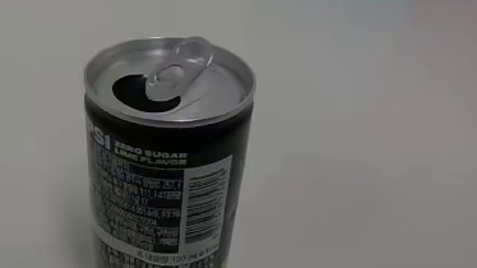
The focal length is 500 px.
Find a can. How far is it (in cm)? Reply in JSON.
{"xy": [167, 143], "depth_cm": 13.8}
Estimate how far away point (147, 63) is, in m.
0.165
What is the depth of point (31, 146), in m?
0.294
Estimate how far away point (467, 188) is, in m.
0.280
